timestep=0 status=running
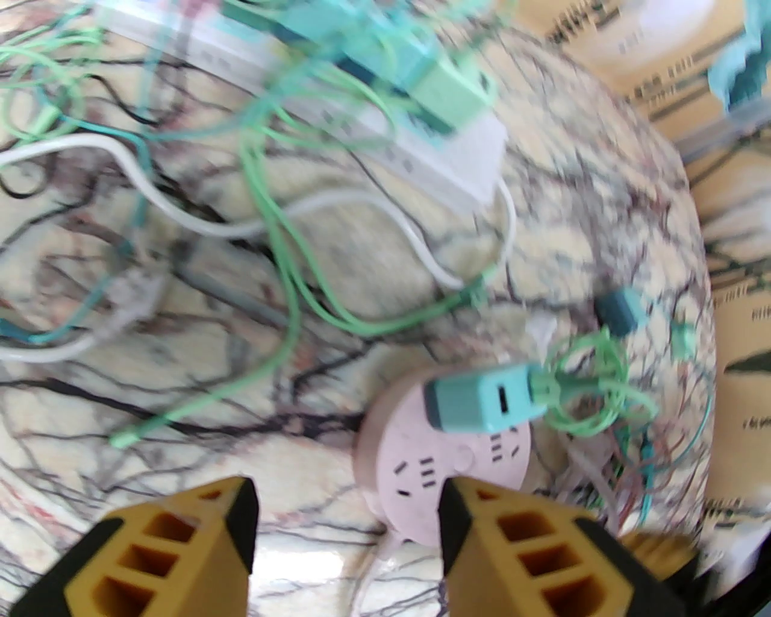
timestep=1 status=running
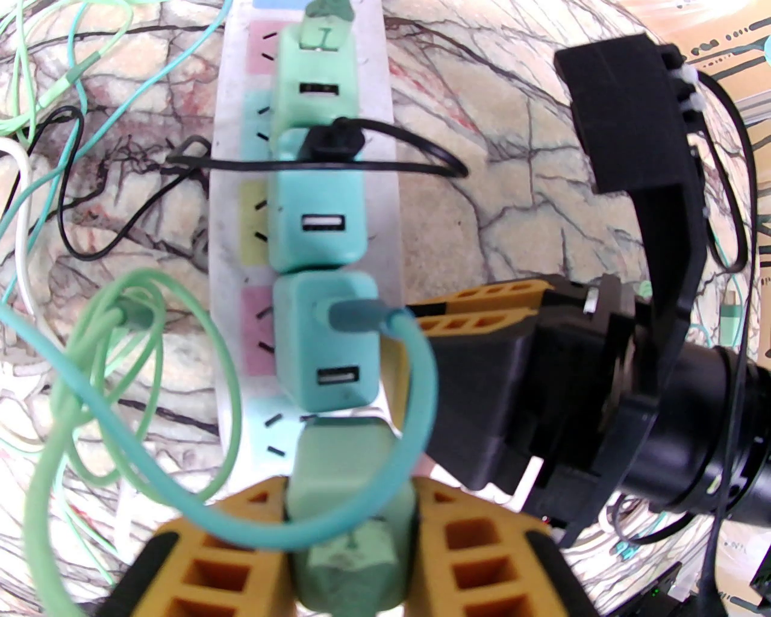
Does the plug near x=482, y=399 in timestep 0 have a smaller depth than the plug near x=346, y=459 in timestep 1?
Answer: no
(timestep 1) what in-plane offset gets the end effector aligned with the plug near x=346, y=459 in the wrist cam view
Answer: 0.4 cm to the right; 1.9 cm up
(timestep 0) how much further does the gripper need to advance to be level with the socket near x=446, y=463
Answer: 6.4 cm
